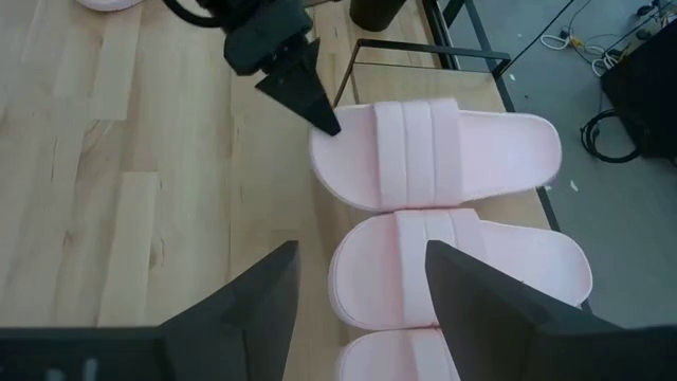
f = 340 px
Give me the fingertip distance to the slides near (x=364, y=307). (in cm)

16.7

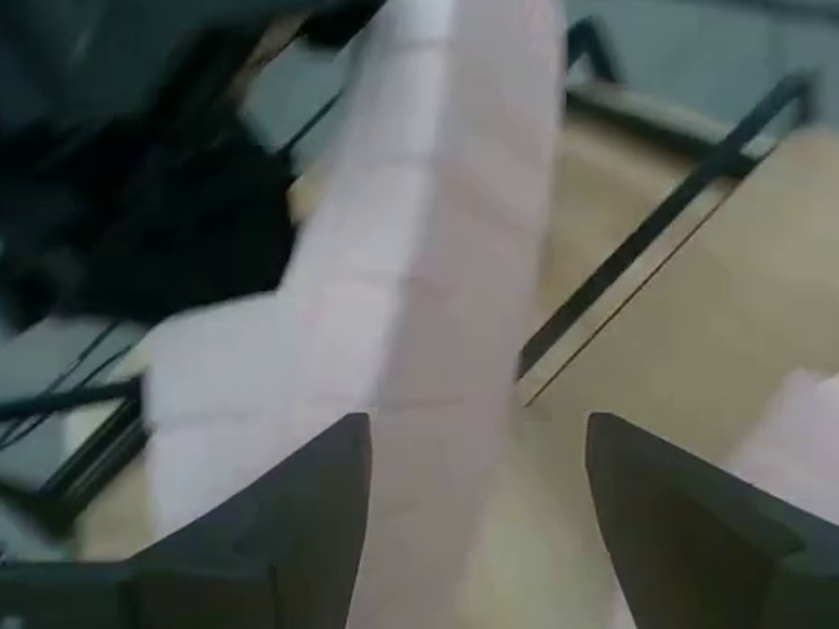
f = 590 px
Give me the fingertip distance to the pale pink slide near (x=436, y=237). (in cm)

4.0

